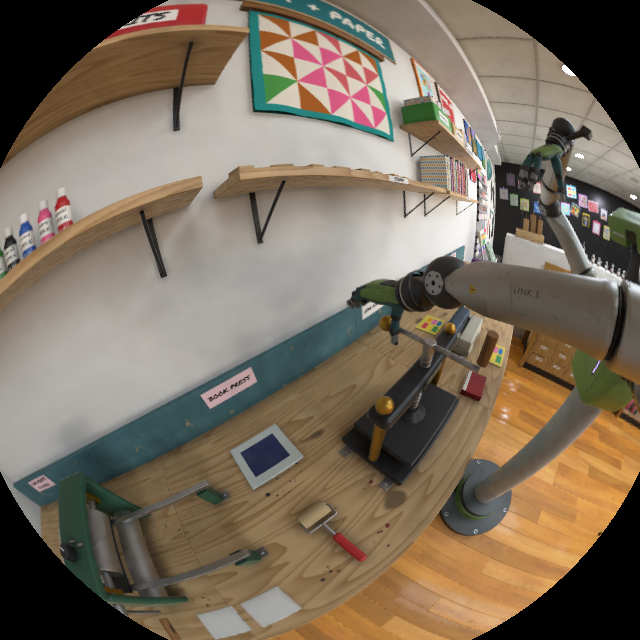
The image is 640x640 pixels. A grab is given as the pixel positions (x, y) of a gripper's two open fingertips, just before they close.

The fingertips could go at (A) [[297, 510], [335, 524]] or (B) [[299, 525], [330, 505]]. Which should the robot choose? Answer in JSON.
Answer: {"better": "B", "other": "blocked"}

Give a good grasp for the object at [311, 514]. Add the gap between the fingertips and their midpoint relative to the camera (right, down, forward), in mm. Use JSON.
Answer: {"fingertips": [[305, 507], [322, 524]], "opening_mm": 56, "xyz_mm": [-14, 425, 324]}

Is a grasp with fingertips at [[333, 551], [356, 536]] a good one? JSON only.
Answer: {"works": true}

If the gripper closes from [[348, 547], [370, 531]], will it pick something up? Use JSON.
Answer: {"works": false, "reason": "finger_hits_object"}

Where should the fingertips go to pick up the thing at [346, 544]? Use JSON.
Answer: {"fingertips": [[334, 548], [350, 534]]}

